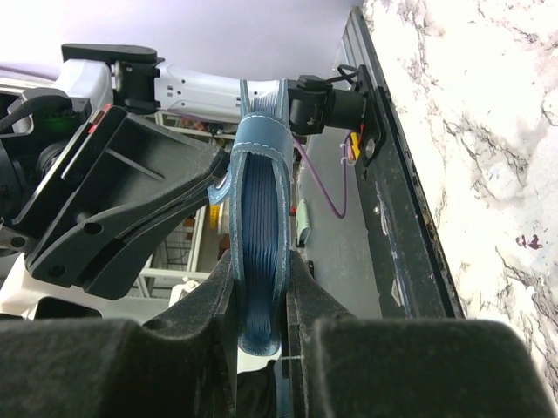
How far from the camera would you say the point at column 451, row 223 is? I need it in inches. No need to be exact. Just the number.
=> 13
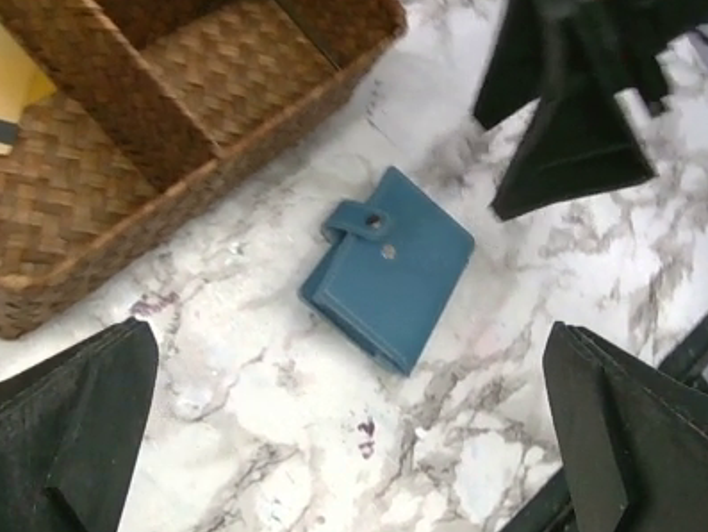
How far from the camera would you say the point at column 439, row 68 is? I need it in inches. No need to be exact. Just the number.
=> 20
